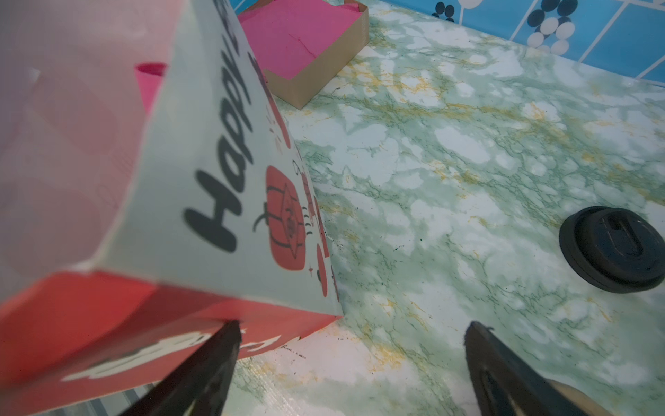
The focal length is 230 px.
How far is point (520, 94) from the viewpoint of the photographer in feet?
1.216

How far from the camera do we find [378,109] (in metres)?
0.387

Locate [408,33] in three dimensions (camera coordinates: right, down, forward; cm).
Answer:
(11.2, -31.1, 45.8)

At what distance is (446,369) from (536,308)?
0.384 feet

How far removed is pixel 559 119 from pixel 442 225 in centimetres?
24.4

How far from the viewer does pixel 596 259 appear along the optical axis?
242 millimetres

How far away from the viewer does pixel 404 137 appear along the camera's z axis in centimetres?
35.9

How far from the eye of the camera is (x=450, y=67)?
40.9 centimetres

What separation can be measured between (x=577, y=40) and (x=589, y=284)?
39.1 cm

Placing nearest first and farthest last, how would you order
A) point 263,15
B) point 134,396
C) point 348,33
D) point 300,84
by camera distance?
point 134,396 < point 300,84 < point 348,33 < point 263,15

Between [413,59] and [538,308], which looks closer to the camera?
[538,308]

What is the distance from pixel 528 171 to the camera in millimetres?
316

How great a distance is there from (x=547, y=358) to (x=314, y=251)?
0.258 m

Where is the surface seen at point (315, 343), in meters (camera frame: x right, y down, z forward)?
(-0.040, 0.148, 0.259)

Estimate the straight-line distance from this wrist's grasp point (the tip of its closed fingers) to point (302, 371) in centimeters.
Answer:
20.3

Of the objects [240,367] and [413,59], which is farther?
[413,59]

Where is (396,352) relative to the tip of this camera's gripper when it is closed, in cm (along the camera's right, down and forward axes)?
(4.9, 10.0, 15.3)

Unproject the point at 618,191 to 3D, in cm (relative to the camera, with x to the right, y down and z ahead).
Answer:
(33.8, -1.2, 29.3)

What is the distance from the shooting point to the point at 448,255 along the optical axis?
0.282m

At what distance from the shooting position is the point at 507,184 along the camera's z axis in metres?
0.311

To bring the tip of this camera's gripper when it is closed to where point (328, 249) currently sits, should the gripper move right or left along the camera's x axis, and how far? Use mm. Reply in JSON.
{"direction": "left", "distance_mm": 28}

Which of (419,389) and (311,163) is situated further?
(311,163)

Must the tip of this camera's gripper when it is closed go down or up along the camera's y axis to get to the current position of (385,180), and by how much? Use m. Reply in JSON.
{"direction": "up", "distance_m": 0.080}

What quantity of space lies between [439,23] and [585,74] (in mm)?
262

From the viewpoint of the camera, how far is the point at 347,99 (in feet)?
1.324

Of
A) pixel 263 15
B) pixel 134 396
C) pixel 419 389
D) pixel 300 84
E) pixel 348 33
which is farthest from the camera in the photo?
pixel 263 15

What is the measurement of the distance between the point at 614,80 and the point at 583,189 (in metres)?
0.214
